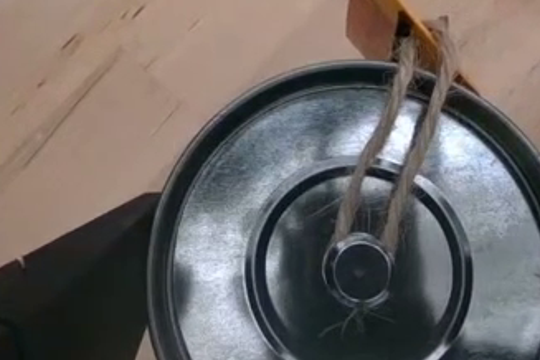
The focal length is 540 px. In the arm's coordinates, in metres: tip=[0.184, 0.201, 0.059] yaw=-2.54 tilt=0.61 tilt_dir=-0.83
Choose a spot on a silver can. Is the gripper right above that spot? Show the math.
Silver can: at (365, 241)
Spot straight below the gripper: (354, 216)
Error right in the image ~ 0.002 m
Error up in the image ~ -0.005 m
Image right, in the arm's axes = (cos(yaw), sin(yaw)) = (cos(-2.54), sin(-2.54)) = (-0.824, -0.566)
Image up, in the arm's axes = (-sin(yaw), cos(yaw)) = (0.566, -0.824)
Move = error right * image right + error up * image up = 0.002 * (-0.824, -0.566) + (-0.005) * (0.566, -0.824) = (-0.004, 0.003) m
Target = tip + move = (0.184, 0.201) + (-0.004, 0.003) = (0.180, 0.204) m
Distance to move = sqrt((-0.004)**2 + 0.003**2) = 0.005 m
Lined up (within 0.02 m)? 0.005 < 0.02, so yes
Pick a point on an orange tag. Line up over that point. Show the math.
Orange tag: at (375, 4)
Spot straight below the gripper: (354, 216)
Error right in the image ~ 0.007 m
Error up in the image ~ 0.049 m
Image right, in the arm's axes = (cos(yaw), sin(yaw)) = (cos(-2.54), sin(-2.54)) = (-0.824, -0.566)
Image up, in the arm's axes = (-sin(yaw), cos(yaw)) = (0.566, -0.824)
Move = error right * image right + error up * image up = 0.007 * (-0.824, -0.566) + 0.049 * (0.566, -0.824) = (0.022, -0.044) m
Target = tip + move = (0.184, 0.201) + (0.022, -0.044) = (0.206, 0.157) m
Distance to move = sqrt(0.022**2 + (-0.044)**2) = 0.049 m
Lined up already (within 0.02 m)? 0.049 >= 0.02, so no
